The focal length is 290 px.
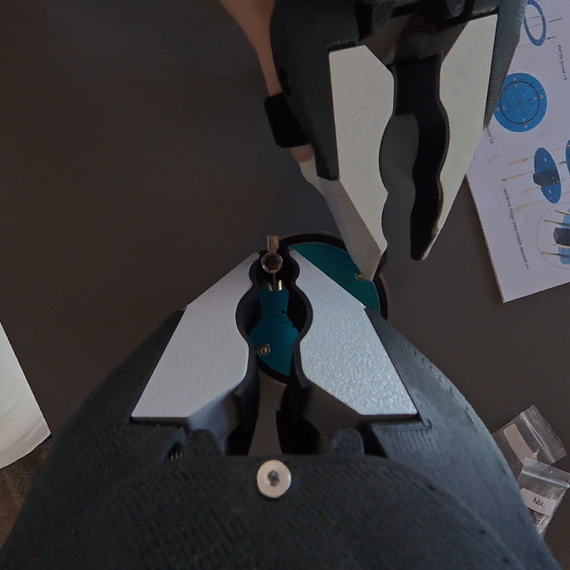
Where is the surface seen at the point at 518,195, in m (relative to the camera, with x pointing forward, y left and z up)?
(0.202, -0.163, 0.062)

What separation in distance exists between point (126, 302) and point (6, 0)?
0.204m

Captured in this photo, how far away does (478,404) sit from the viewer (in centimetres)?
20.4

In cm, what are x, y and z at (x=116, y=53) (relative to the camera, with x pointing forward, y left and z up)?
(17.9, 10.9, 14.9)

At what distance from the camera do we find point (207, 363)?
0.077m

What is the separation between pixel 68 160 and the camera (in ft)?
0.587

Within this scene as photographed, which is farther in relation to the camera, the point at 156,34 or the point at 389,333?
the point at 156,34

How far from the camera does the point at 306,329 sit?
0.292 feet

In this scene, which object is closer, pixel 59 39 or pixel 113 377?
pixel 113 377

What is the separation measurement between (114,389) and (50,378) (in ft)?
0.530

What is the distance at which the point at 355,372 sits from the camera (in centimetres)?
7.5

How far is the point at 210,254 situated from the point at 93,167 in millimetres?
93

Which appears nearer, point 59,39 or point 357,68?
point 357,68

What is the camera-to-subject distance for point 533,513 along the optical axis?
20.4cm

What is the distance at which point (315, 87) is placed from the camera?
95mm

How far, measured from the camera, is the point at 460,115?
11.8 centimetres

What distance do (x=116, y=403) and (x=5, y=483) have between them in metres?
1.952

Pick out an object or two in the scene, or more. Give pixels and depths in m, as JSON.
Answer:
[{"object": "small silver metal standoff", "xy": [271, 264], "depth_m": 0.126}]
